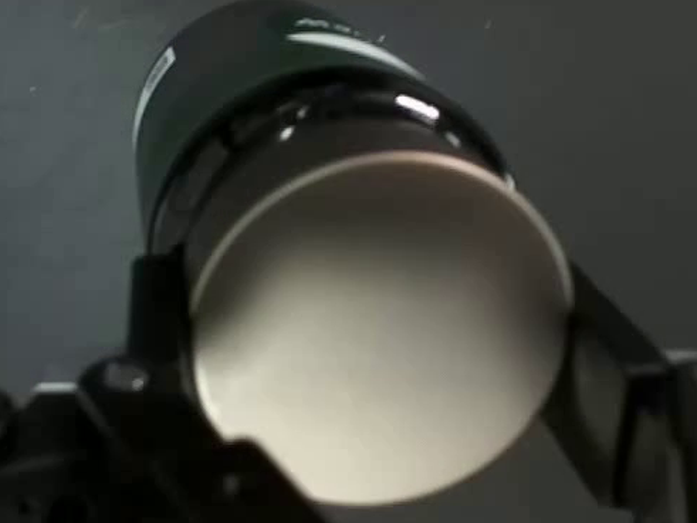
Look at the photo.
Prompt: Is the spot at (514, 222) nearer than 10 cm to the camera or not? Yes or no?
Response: no

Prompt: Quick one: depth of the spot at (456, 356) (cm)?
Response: 15.4 cm

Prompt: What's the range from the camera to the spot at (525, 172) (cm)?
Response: 49.3 cm

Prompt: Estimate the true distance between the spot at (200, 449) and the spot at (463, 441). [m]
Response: 0.064 m

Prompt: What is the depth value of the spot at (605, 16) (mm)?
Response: 470 mm

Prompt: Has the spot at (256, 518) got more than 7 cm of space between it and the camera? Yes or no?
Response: yes

